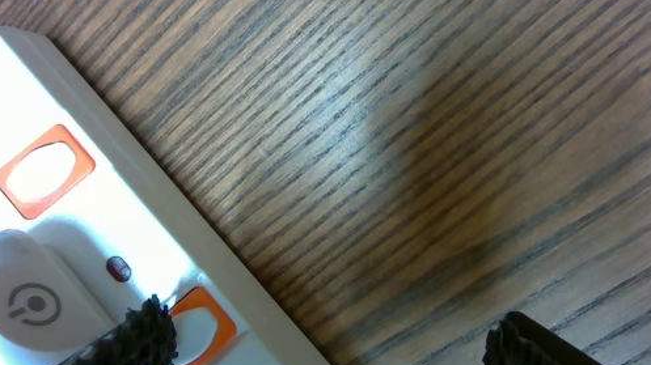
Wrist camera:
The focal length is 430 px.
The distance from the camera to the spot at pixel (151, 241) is 109 mm.
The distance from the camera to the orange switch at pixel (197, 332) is 109 mm.
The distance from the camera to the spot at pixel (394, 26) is 109 mm.
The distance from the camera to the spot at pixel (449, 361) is 119 mm.
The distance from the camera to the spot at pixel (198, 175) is 127 mm.
